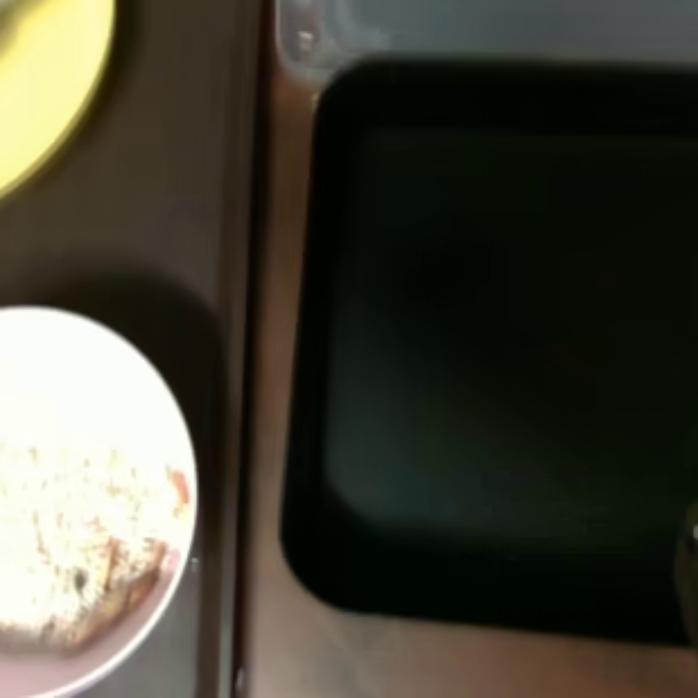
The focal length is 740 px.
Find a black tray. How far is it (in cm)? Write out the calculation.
Location: (665, 303)
Opposite edges: (654, 640), (667, 71)
Apparent size = sqrt((667 - 654)^2 + (640 - 71)^2) = 569 px
Physical size: about 19.2 cm
Distance = focal length * physical size / apparent size = 740 * 19.2 / 569 = 25.0 cm
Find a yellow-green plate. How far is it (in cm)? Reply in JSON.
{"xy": [7, 114], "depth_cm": 30.6}
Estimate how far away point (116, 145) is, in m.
0.302
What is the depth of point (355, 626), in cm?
25.4
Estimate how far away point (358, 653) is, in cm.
25.3
